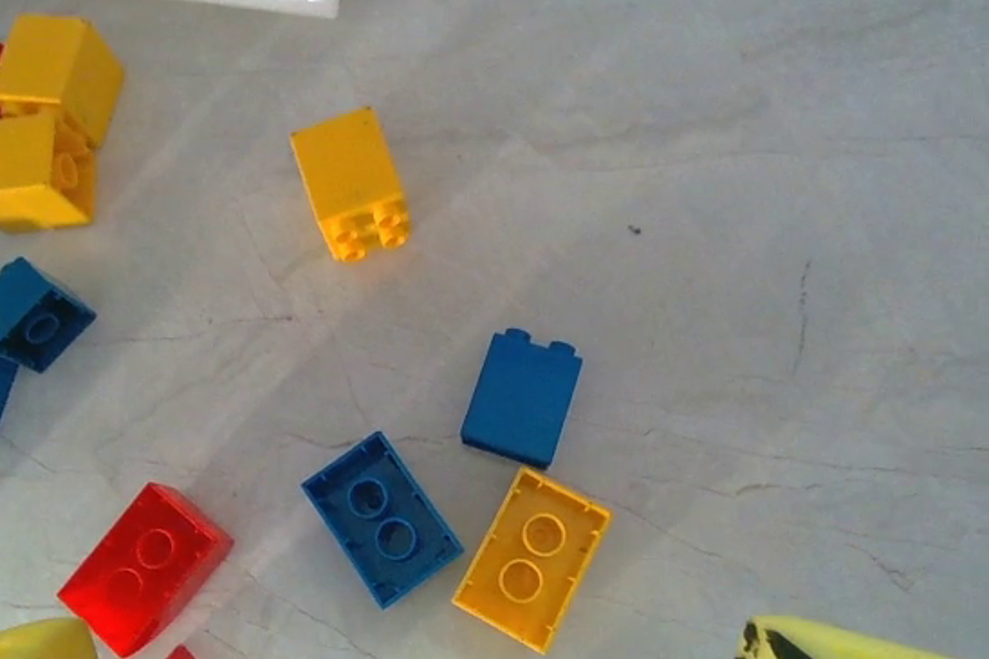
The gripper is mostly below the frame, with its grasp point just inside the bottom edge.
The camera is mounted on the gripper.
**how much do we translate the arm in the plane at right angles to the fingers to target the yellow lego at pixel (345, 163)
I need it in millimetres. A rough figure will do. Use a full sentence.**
The lateral and vertical move bringing the gripper in line with the yellow lego at pixel (345, 163) is 23 mm to the left and 33 mm up.

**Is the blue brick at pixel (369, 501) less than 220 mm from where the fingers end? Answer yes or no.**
Yes

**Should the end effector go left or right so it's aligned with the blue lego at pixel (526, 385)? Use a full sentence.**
With respect to the fingers, the blue lego at pixel (526, 385) is located on the right.

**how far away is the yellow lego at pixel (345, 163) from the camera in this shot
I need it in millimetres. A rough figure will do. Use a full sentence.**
In this image, the depth of the yellow lego at pixel (345, 163) is roughly 249 mm.

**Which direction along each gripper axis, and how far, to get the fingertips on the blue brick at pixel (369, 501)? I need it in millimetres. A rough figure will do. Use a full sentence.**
In the gripper's frame, the offset from the fingertips to the blue brick at pixel (369, 501) is 13 mm to the left, 65 mm down and 126 mm forward.

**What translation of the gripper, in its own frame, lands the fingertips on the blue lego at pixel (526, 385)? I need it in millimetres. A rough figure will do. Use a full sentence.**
Using the gripper's own axes, the move from the fingertips to the blue lego at pixel (526, 385) is 39 mm to the right, 33 mm down and 147 mm forward.

